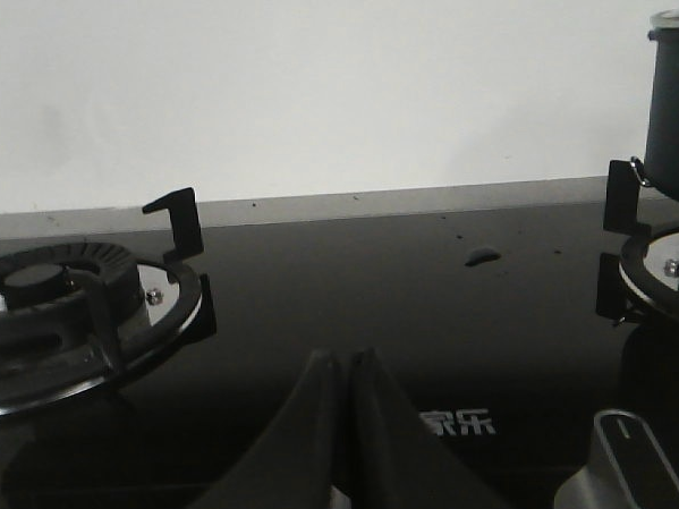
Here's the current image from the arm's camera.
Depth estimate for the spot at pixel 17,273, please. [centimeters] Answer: 33.0 cm
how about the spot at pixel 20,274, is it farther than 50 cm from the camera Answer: No
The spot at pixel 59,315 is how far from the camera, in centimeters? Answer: 29.1 cm
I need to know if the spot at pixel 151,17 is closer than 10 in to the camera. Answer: No
